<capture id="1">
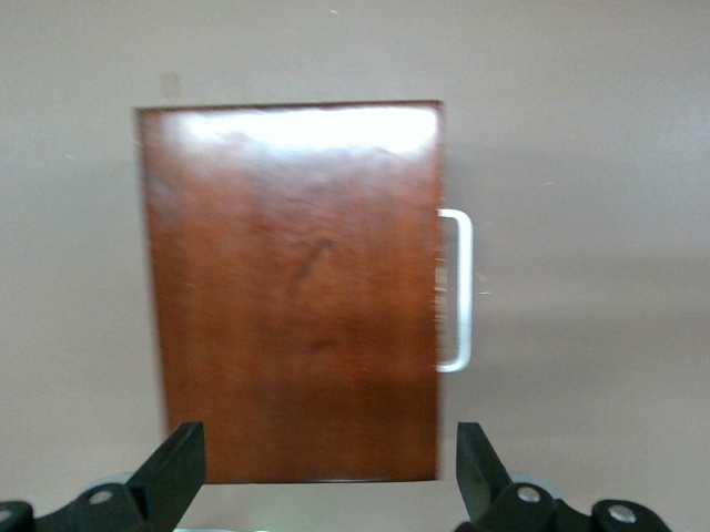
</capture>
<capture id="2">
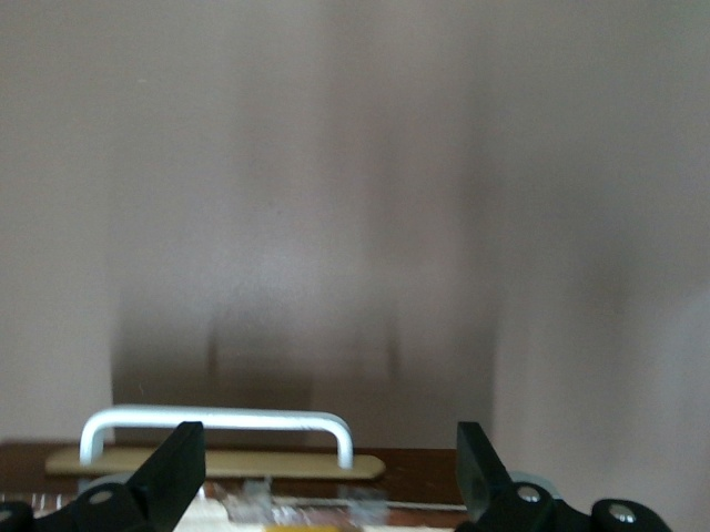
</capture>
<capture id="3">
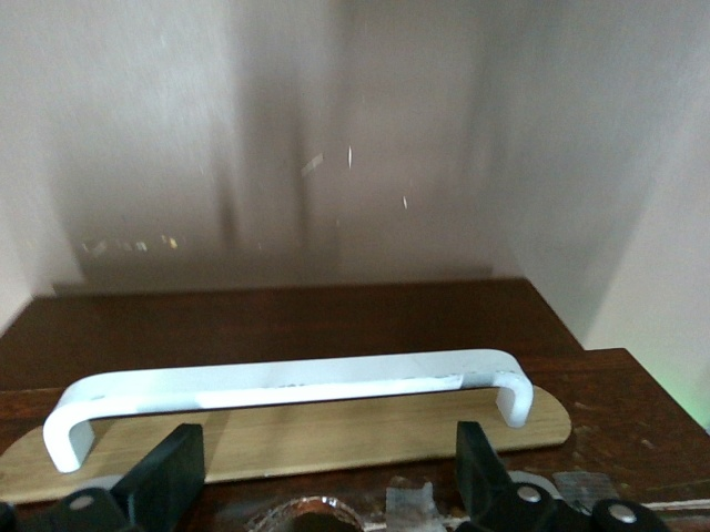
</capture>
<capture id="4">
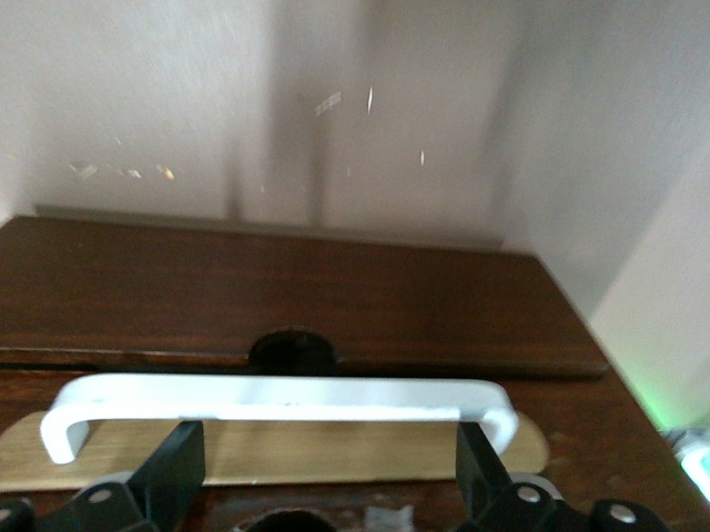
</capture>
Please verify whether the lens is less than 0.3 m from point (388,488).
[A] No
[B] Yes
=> [B]
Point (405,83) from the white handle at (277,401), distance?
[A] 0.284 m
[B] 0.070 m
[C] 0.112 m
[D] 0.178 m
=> [D]
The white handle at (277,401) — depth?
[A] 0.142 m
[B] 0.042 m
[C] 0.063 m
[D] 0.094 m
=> [A]
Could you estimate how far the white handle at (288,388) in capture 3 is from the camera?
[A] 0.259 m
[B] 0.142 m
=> [B]
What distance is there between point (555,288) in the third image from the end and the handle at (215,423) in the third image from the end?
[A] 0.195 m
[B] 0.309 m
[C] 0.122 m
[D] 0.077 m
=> [B]
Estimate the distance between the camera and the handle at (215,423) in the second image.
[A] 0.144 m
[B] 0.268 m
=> [B]
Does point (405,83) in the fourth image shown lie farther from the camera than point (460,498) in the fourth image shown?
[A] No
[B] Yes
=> [B]
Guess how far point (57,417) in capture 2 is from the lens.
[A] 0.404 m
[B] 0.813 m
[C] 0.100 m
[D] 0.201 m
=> [A]
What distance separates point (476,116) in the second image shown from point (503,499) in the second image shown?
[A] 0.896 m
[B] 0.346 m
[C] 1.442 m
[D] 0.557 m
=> [B]
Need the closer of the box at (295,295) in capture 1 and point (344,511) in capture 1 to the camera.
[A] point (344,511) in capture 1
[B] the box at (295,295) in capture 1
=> [B]
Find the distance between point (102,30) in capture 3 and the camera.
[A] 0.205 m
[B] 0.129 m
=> [A]
